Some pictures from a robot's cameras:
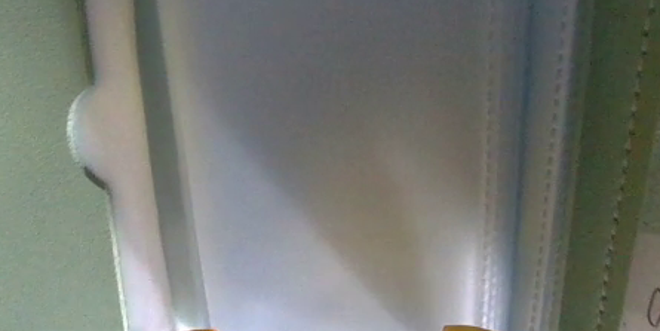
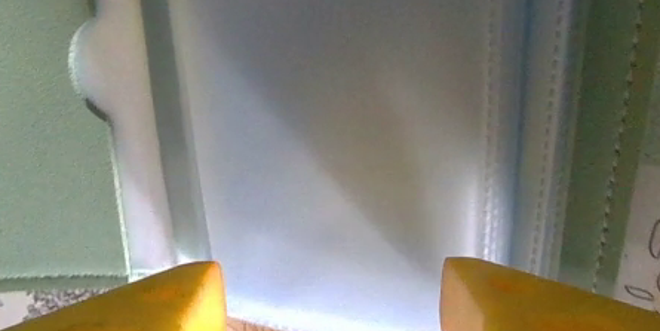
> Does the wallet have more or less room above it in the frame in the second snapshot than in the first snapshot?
less
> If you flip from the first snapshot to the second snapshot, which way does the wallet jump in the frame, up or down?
up
